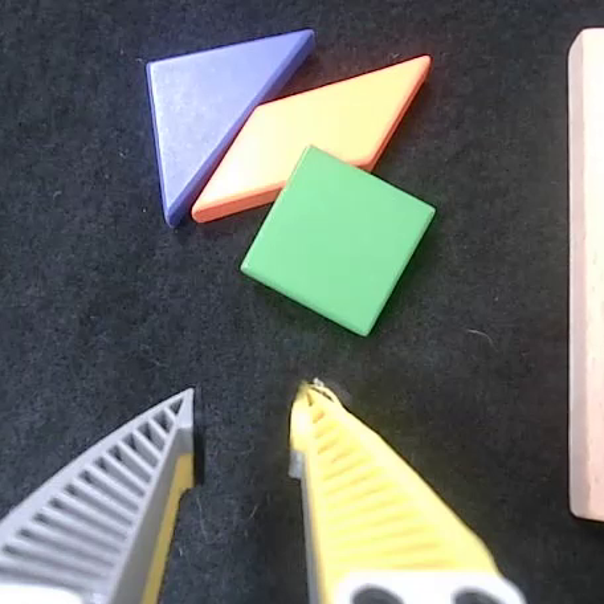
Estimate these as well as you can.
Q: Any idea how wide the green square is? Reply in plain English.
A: Close to 3.4 centimetres.
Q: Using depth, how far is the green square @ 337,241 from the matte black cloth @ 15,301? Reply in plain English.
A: Somewhere around 8.8 centimetres.
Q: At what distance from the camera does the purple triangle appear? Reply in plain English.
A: It's roughly 16.0 centimetres from the lens.
